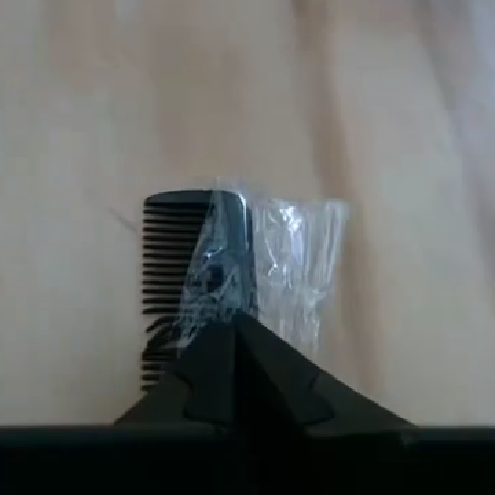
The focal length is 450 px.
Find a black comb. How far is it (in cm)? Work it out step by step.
Location: (179, 211)
Edges: (144, 290), (254, 291)
Apparent size = sqrt((254 - 144)^2 + (291 - 290)^2) = 110 px
Actual size: about 2.6 cm
Distance from the camera = focal length * actual size / apparent size = 450 * 2.6 / 110 = 10.6 cm
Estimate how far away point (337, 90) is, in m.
0.120
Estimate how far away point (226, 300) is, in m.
0.104
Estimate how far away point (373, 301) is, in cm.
10.4
